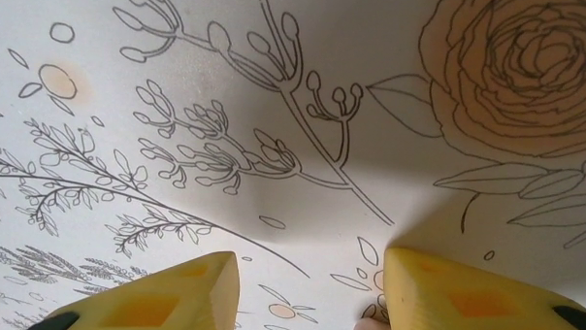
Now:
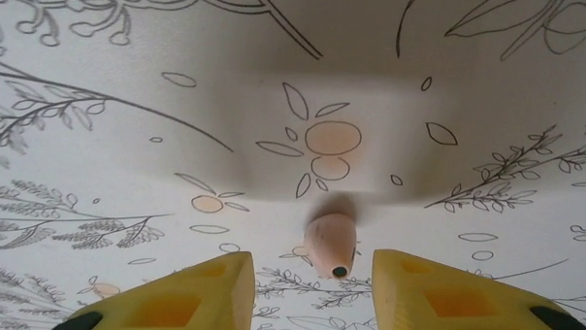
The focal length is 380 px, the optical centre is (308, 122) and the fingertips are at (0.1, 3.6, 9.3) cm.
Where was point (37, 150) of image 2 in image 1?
[154, 250]
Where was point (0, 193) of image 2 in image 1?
[120, 273]
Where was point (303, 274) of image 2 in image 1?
out of view
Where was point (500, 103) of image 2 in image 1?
[564, 280]
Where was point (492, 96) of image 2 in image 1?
[556, 274]
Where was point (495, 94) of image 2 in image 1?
[559, 273]
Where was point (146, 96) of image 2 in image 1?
[243, 229]
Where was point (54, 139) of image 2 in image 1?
[168, 245]
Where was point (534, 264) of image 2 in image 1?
out of view
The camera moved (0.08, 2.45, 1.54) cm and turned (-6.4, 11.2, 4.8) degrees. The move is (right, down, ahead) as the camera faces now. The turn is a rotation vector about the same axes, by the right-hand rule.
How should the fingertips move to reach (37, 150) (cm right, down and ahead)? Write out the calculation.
Same point in image 1: (154, 250)
Lens distortion: small
With the camera's turn undone = (154, 250) rotated by (6.4, -11.2, -4.8) degrees = (77, 231)
Parallax in y = 231 - 150 = 81 px
Pixels from centre = 231 - 122 = 109 px
Depth = (focal length * move down - pixels from centre * move ahead) / parallax = (380 * 2.45 - 109 * 1.54) / 81 = (931 - 167.86) / 81 = 763.14 / 81 = 9.4 cm
Right of the camera = (x - centre x) * depth / focal length = (37 - 308) * 9.4 / 380 = -6.7 cm
Down from the camera = (y - centre y) * depth / focal length = (150 - 122) * 9.4 / 380 = 0.7 cm
From the fingertips = (right, down, depth) - fingertips = (-6.7, 0.7, 9.4) - (0.1, 3.6, 9.3) = (-6.8, -2.9, 0.1) cm
Is that point where the fingertips would close? no
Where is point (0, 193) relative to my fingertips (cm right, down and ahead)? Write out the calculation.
Same point in image 1: (120, 273)
Lens distortion: small
With the camera's turn undone = (120, 273) rotated by (6.4, -11.2, -4.8) degrees = (41, 260)
Parallax in y = 260 - 193 = 67 px
Pixels from centre = 260 - 122 = 138 px
Depth = (focal length * move down - pixels from centre * move ahead) / parallax = (380 * 2.45 - 138 * 1.54) / 67 = (931 - 212.52) / 67 = 718.48 / 67 = 10.7 cm
Right of the camera = (x - centre x) * depth / focal length = (0 - 308) * 10.7 / 380 = -8.7 cm
Down from the camera = (y - centre y) * depth / focal length = (193 - 122) * 10.7 / 380 = 2.0 cm
From the fingertips = (right, down, depth) - fingertips = (-8.7, 2.0, 10.7) - (0.1, 3.6, 9.3) = (-8.8, -1.6, 1.4) cm
Is that point where the fingertips would close? no
